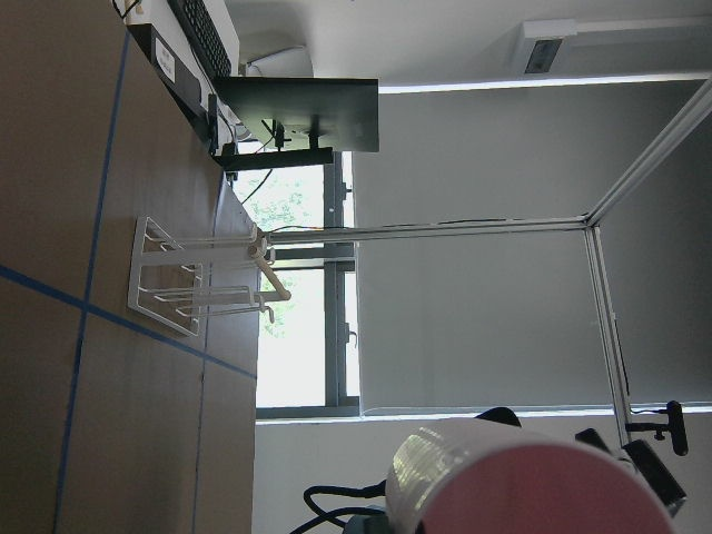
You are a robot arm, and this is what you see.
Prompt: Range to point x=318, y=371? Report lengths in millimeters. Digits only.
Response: 2746

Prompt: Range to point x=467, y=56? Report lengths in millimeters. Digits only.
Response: 2645

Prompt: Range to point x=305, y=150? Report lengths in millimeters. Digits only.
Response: 1241

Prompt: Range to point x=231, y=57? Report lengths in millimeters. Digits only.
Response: 1612

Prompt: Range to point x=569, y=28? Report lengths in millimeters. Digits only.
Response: 2383

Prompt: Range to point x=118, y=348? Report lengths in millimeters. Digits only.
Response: 665

